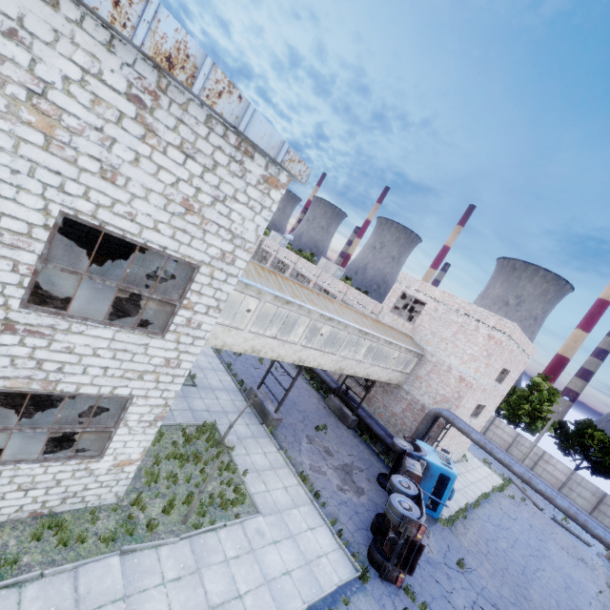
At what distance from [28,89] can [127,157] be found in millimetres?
1519

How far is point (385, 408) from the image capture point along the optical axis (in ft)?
80.4

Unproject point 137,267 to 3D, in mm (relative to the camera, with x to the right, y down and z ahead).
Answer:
(-7571, -1704, 13805)

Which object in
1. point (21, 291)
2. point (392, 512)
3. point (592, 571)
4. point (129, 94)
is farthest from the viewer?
point (592, 571)

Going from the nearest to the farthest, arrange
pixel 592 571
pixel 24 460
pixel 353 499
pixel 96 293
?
pixel 24 460 < pixel 96 293 < pixel 353 499 < pixel 592 571

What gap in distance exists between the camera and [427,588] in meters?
12.8

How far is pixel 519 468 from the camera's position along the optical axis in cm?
1645

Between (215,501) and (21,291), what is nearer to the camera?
(21,291)

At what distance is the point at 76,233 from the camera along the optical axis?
13500 mm

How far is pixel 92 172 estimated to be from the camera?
5.64 m

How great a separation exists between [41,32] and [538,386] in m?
51.5

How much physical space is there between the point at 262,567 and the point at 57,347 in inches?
364

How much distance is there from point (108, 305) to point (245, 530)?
360 inches

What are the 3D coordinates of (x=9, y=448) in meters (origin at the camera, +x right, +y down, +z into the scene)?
(-8.56, 4.15, 8.82)

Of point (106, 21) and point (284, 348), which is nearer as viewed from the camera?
point (106, 21)

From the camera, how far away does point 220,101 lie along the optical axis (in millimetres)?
6039

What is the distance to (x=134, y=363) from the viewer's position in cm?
775

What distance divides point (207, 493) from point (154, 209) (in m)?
10.3

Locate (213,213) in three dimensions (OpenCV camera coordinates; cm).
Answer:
(-216, -218, 722)

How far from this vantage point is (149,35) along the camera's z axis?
5.05 meters

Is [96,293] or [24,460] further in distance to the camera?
[96,293]

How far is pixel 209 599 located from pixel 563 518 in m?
35.9

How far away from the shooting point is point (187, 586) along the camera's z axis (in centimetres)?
839
